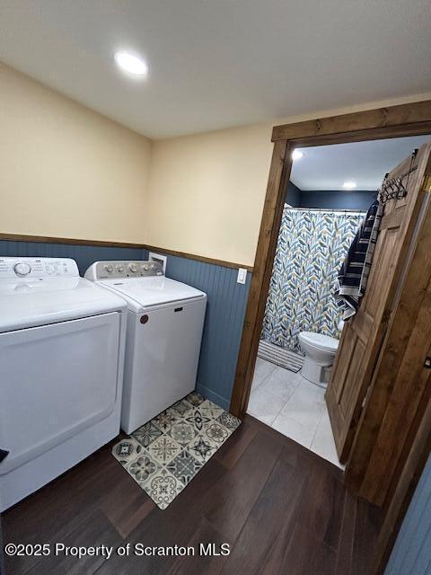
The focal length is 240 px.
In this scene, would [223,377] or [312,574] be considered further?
[223,377]

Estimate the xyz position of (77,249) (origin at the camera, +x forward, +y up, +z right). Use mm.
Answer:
(1978, 311, -1123)

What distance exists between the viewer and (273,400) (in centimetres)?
221

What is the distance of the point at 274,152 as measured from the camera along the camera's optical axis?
1.60 metres

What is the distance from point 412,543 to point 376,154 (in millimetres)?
2433

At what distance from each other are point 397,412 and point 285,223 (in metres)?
2.46

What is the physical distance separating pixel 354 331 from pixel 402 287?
770 mm

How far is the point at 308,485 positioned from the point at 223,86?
2.33m

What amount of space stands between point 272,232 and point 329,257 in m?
1.61

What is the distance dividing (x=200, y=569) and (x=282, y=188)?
2.04 metres

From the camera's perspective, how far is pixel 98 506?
1.21 meters

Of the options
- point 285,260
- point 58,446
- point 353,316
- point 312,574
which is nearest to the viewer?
point 312,574

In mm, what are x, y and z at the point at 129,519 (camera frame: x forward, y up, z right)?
(1178, -1126, -416)

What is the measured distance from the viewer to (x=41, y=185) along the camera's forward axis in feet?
5.54

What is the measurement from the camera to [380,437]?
1.33m

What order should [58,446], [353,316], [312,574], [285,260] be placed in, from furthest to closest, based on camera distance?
[285,260] → [353,316] → [58,446] → [312,574]

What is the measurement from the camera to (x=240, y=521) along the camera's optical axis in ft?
4.05

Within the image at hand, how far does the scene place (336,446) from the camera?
5.72 feet

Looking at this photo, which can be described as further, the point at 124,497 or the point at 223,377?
the point at 223,377

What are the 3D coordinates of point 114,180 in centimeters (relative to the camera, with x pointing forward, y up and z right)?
(209, 92, -87)

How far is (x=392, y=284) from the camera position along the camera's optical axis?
4.35 ft

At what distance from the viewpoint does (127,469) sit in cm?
141
